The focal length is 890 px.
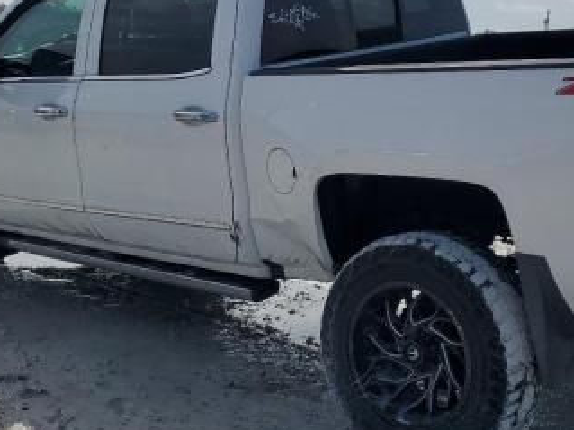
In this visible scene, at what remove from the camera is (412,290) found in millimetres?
3354

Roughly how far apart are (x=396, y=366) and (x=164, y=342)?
67.6 inches

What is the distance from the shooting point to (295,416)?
389cm

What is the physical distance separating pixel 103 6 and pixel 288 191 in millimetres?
1654

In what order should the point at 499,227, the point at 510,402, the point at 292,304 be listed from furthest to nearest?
1. the point at 292,304
2. the point at 499,227
3. the point at 510,402

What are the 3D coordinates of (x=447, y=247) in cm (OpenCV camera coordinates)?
(58, 12, 321)

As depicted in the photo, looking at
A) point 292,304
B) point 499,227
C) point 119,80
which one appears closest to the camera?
point 499,227

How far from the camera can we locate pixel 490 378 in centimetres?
309

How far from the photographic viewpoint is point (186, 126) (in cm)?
403

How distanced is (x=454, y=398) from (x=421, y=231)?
675 mm

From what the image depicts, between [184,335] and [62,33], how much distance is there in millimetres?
1766

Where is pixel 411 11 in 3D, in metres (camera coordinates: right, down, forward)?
(0.67, -1.10, 4.75)

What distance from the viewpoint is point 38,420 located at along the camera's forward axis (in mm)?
3916

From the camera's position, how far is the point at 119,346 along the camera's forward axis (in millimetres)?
4778

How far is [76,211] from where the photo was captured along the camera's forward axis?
4854 millimetres

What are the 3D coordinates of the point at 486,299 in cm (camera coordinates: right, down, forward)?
(70, 30, 306)

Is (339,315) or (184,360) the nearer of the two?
(339,315)

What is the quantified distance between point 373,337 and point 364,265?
0.97ft

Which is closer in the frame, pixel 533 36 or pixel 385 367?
pixel 385 367

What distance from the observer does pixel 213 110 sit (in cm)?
390

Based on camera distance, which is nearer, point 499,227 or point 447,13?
point 499,227

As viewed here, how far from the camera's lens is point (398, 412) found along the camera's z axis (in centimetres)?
343

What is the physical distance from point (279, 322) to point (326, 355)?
60.8 inches
